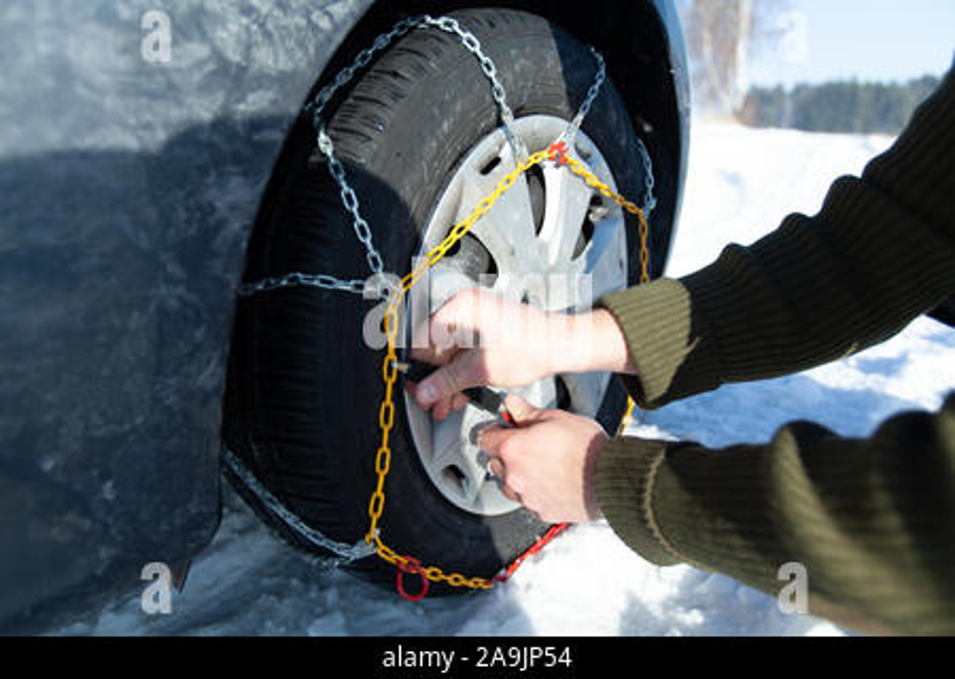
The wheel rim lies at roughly 1260 mm from the camera.
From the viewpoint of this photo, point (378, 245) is 1042 mm away.
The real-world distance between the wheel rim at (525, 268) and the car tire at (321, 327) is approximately 318 mm.
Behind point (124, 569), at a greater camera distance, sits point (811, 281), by 175 mm.
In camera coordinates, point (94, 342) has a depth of 863 mm.
